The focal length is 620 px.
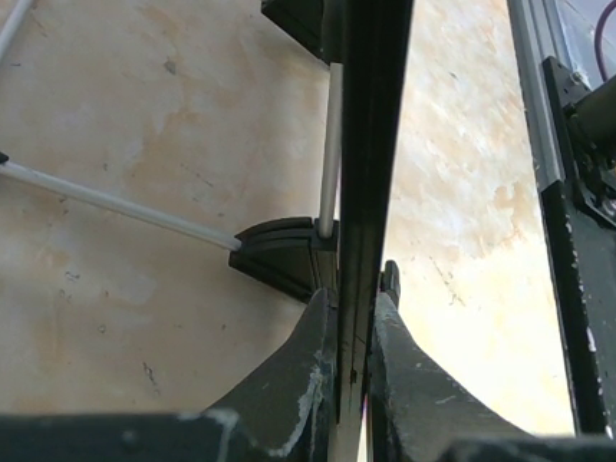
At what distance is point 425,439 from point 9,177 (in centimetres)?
17.5

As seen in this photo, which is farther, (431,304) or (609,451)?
(431,304)

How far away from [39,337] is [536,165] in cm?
39.5

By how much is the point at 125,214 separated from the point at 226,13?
0.470 feet

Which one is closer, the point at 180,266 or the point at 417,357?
the point at 417,357

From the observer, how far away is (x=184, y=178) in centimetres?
24.7

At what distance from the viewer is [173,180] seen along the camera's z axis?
0.797ft

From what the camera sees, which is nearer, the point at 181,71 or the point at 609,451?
the point at 609,451

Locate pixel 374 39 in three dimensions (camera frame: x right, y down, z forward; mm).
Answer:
(7, -20, 64)

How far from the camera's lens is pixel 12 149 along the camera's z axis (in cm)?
20.9

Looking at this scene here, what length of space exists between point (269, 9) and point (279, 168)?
0.086 meters

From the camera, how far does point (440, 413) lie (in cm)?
8.0

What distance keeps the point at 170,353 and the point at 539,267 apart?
26.3cm

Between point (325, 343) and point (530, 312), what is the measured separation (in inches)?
10.76

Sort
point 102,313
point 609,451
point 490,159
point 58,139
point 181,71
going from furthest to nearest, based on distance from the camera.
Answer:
point 490,159
point 181,71
point 58,139
point 102,313
point 609,451

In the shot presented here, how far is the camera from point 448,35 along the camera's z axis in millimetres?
484

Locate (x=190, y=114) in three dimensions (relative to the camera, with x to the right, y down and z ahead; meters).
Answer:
(-0.049, -0.050, 0.266)

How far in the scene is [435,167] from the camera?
370 millimetres

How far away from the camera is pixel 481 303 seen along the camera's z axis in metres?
0.328

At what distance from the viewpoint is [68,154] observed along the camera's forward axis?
221 millimetres

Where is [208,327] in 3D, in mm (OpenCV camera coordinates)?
(-34, 34, 220)

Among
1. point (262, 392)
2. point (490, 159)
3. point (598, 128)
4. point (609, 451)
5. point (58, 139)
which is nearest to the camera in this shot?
point (609, 451)

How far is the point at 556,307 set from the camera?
37.6 centimetres
